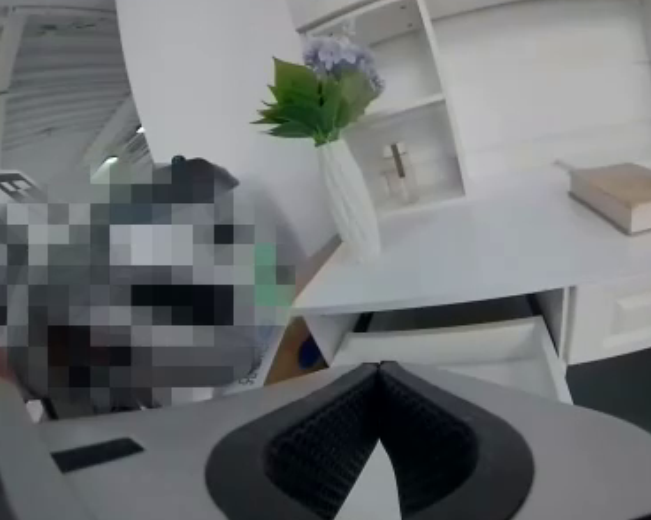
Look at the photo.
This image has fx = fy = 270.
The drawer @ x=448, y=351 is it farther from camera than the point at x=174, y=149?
No.

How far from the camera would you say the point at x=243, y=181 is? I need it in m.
I'd say 1.077m.

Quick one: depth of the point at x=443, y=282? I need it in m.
It's roughly 0.327m from the lens.

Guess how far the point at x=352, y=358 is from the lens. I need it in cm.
I'd estimate 48.7cm.

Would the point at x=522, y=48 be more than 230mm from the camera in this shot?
Yes.

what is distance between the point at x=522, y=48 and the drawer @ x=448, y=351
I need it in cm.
Around 81.9cm.

